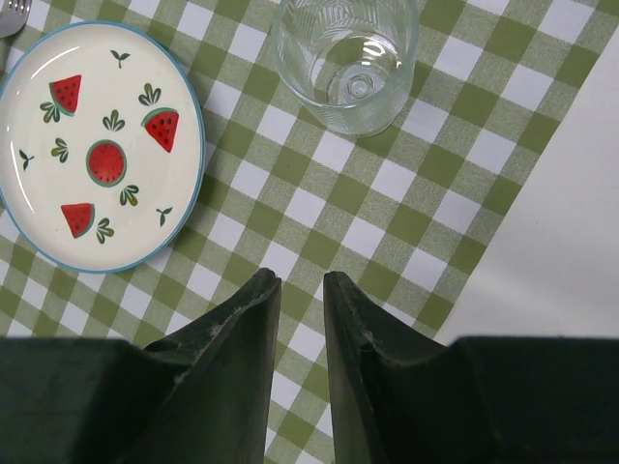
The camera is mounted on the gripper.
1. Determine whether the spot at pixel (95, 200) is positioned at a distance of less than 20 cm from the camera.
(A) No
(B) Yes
A
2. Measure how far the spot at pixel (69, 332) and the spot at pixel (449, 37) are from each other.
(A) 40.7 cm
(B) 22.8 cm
A
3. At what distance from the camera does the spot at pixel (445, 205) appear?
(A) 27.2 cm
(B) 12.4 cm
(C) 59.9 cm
A
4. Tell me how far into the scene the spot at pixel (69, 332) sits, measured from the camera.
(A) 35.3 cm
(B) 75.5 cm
A
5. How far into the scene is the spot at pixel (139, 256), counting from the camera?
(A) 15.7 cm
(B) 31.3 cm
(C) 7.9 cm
B
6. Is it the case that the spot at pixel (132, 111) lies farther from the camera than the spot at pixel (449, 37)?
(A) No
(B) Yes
B
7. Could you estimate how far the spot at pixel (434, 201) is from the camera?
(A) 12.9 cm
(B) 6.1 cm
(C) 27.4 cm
C
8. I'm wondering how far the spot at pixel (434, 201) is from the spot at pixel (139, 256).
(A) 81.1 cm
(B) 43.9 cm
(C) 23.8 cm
C
